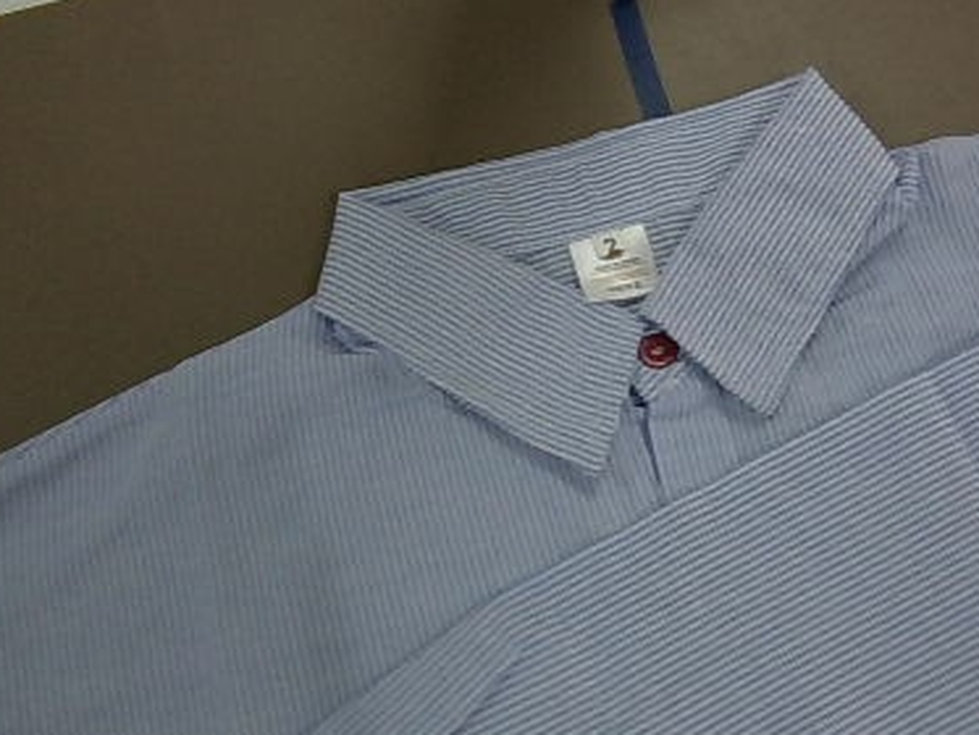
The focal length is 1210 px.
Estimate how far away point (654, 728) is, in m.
0.34
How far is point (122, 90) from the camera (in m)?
0.42
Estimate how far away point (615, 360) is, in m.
0.38
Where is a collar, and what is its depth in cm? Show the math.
Pixel: (780, 177)
Opposite edges: (395, 351), (870, 228)
Span in the image = sqrt((870 - 395)^2 + (351 - 228)^2) = 491 px
True span ≈ 15.8 cm
Distance from the camera = focal length * true span / span in the image = 1210 * 15.8 / 491 = 38.9 cm
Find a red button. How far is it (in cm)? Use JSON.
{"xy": [660, 350], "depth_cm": 38.5}
